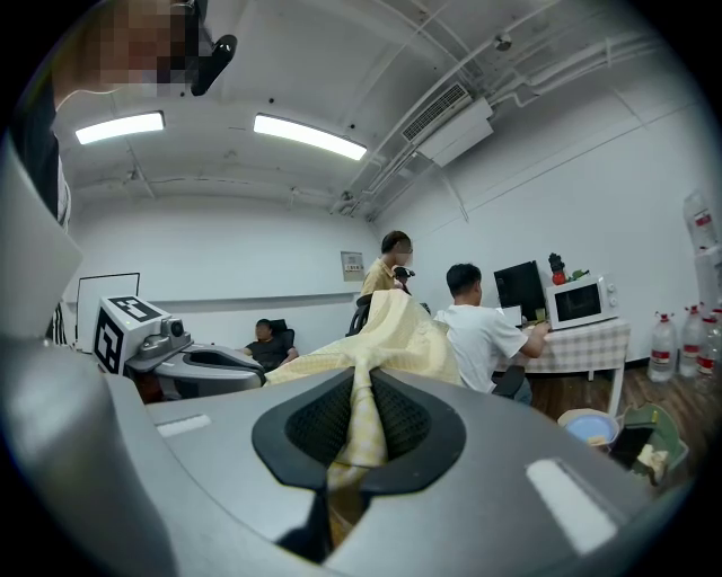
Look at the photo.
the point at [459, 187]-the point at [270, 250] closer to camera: point at [459, 187]
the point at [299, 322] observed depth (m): 2.54
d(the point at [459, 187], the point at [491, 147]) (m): 0.72
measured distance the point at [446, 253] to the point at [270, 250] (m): 2.69
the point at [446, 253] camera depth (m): 2.36
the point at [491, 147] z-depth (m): 1.53
